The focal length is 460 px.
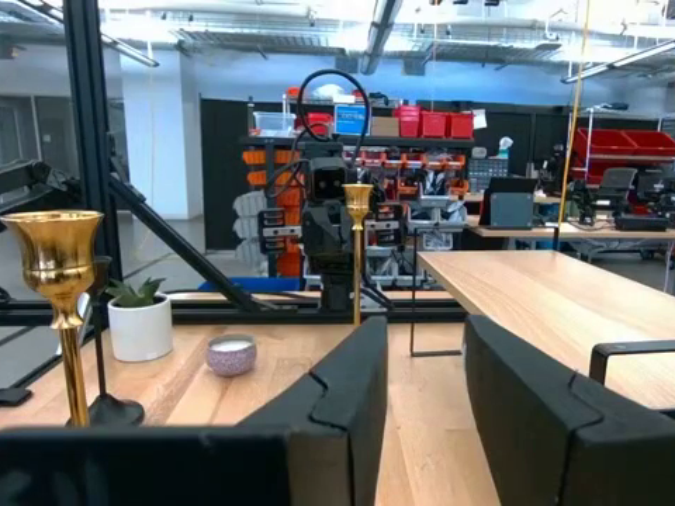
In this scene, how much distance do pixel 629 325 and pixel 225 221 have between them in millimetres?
4846

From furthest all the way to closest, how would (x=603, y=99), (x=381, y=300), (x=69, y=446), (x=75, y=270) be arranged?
(x=603, y=99), (x=381, y=300), (x=75, y=270), (x=69, y=446)

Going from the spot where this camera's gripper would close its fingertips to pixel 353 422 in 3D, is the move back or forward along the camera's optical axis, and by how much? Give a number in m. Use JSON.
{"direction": "back", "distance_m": 0.047}

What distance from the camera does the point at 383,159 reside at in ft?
7.561

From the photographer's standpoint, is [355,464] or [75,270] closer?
[355,464]

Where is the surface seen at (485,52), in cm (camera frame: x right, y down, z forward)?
(149.7, -201.9, 447.7)

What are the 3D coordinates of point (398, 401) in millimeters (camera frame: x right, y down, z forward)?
(70, 167, 508)

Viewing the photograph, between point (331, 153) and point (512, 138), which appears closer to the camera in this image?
point (331, 153)

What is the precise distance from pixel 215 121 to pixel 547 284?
4.826 m

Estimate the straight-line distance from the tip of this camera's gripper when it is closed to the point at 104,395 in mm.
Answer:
469

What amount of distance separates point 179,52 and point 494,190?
4.134 metres

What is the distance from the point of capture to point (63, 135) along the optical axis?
469.2 centimetres

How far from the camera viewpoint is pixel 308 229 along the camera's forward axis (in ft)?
1.889

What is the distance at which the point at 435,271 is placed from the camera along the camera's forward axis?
1.638ft

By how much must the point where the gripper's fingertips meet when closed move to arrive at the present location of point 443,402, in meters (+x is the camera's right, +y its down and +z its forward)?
(0.100, 0.150, 0.398)

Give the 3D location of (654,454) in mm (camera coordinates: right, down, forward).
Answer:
(30, 19, 40)

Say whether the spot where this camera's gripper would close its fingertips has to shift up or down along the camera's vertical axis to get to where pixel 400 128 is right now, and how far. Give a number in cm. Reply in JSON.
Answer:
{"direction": "up", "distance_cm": 64.1}

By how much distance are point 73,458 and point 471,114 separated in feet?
7.853

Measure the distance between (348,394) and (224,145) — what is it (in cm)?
504.3

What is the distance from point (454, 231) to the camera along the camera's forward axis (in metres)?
2.264

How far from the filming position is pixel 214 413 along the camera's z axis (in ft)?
1.613

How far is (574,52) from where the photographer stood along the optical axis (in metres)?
4.355

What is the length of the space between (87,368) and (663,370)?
625 mm

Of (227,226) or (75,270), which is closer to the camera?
(75,270)

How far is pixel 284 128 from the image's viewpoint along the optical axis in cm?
288.9

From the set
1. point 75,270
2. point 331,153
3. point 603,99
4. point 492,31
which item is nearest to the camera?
point 75,270

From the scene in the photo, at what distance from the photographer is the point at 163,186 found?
5169 millimetres
